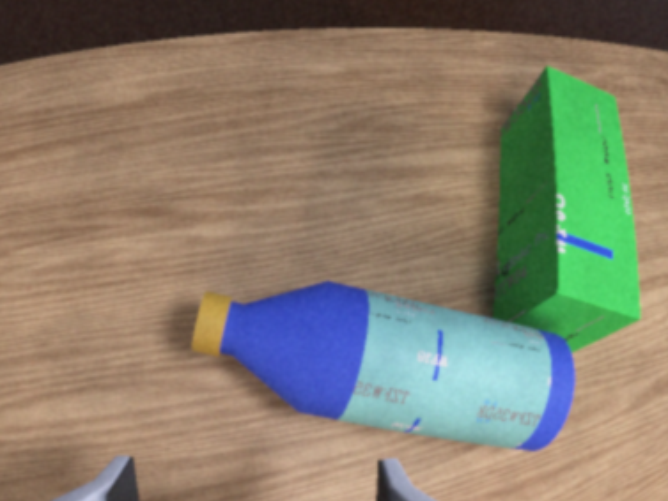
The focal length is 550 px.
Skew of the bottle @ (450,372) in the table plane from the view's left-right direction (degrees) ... 9
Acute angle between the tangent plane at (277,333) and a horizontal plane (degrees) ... 31
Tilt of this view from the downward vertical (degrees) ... 28
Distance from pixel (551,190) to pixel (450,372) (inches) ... 5.0
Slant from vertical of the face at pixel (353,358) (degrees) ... 71
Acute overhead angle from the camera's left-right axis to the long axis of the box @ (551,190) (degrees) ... 79
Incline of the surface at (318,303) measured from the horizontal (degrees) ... 37
